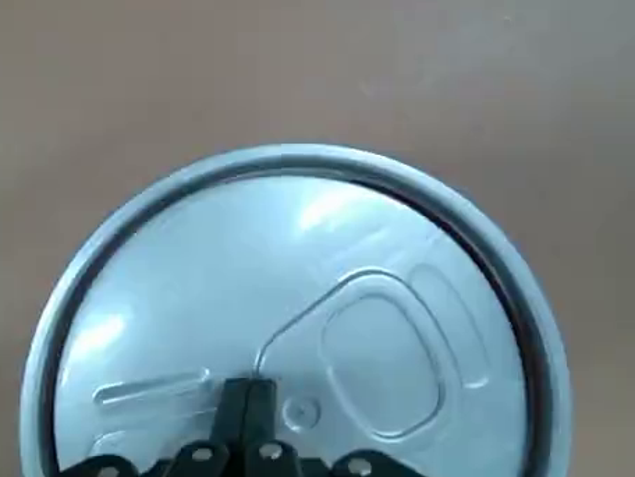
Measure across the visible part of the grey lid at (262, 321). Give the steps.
Actual size ≈ 15.6 cm
Endpoints: (51, 302), (561, 350)
Size in the image = sqrt((561 - 51)^2 + (350 - 302)^2) = 512 px
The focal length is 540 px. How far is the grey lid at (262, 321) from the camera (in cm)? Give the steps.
Depth = focal length * actual size / size in the image = 540 * 15.6 / 512 = 16.5 cm
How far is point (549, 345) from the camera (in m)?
0.17
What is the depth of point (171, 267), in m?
0.16
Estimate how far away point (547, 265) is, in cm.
35.9
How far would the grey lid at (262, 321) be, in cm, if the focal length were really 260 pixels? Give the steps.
Depth = focal length * actual size / size in the image = 260 * 15.6 / 512 = 7.9 cm
